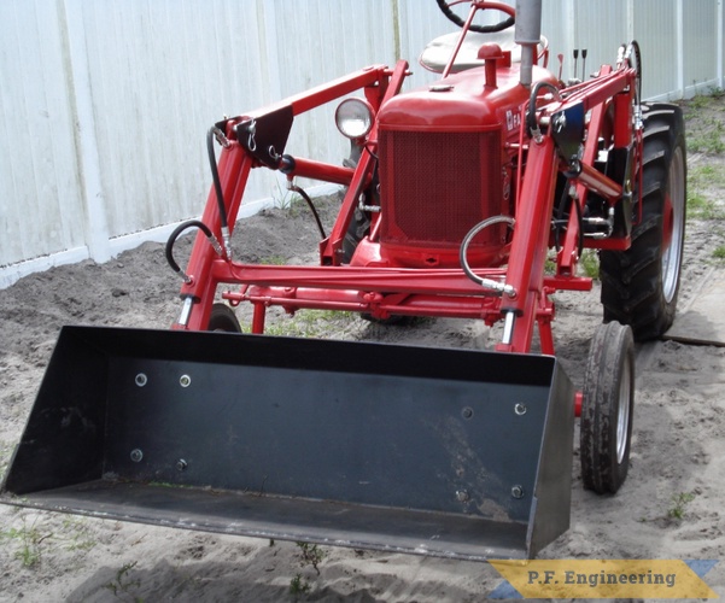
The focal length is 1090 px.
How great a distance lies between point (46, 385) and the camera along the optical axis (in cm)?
318

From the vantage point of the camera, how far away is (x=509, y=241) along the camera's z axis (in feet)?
13.8

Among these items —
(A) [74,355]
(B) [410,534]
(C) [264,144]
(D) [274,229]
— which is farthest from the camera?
(D) [274,229]

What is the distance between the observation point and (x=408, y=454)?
3068mm

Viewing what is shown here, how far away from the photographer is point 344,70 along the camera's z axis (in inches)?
358

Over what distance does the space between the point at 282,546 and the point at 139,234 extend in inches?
155

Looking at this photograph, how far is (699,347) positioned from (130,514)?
303 cm

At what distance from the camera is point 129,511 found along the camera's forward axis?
2.91 metres

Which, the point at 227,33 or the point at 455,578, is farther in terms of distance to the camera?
the point at 227,33

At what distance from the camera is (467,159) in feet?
13.0

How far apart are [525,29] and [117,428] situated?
6.15 ft

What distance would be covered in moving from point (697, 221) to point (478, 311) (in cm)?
423

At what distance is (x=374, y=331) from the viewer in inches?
218

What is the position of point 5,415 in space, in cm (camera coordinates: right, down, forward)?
(-148, 47, 449)

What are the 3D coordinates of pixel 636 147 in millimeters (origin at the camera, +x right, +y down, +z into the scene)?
(1214, -682, 4816)

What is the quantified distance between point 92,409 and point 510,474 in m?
1.29

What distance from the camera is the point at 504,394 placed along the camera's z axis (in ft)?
9.90

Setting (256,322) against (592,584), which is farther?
(256,322)

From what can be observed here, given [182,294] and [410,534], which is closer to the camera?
[410,534]

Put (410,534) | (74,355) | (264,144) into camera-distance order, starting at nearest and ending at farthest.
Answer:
(410,534) < (74,355) < (264,144)

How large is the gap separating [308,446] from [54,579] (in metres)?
0.85

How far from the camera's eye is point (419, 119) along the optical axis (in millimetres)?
3941

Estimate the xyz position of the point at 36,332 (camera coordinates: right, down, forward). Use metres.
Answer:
(-1.62, 0.15, 5.41)
